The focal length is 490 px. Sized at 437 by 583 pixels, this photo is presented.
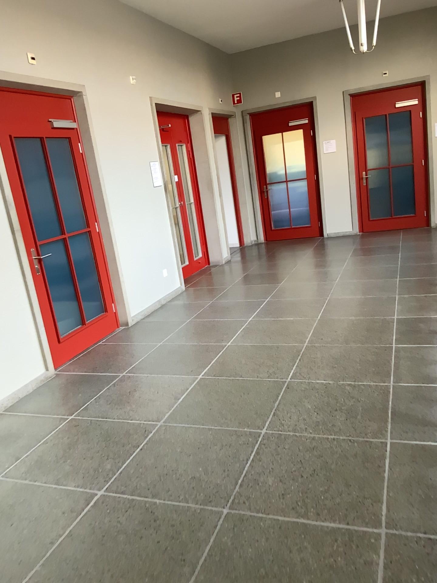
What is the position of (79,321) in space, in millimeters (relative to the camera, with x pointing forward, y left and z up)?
(4773, 1372, -308)

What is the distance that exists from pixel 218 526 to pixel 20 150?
3265 millimetres

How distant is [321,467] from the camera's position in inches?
96.6

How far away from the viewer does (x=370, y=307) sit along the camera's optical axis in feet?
15.6

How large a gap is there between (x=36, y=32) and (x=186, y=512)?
13.1ft

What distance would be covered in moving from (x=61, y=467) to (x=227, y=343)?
1914mm

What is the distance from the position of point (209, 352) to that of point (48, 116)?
2533mm

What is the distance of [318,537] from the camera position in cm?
201

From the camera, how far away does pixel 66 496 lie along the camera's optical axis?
249 cm

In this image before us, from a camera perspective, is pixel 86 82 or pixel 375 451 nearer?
pixel 375 451

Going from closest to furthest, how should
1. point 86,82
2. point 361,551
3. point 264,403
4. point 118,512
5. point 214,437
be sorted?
1. point 361,551
2. point 118,512
3. point 214,437
4. point 264,403
5. point 86,82

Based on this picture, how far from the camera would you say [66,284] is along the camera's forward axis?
4570 mm

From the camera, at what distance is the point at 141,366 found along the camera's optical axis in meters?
4.07

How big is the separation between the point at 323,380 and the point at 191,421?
98 cm

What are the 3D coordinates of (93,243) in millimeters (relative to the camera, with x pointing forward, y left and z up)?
(4957, 1286, 470)

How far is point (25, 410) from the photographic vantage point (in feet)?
11.7

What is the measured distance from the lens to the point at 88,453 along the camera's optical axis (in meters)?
2.86

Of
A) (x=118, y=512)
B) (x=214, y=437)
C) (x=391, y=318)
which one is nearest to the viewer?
(x=118, y=512)

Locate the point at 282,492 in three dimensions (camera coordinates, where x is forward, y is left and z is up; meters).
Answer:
(2.30, -0.30, -0.96)

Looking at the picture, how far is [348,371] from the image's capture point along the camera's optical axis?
3.47 meters

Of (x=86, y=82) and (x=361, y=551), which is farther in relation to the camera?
(x=86, y=82)

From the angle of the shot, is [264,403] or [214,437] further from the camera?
[264,403]

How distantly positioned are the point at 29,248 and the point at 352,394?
2.71 meters
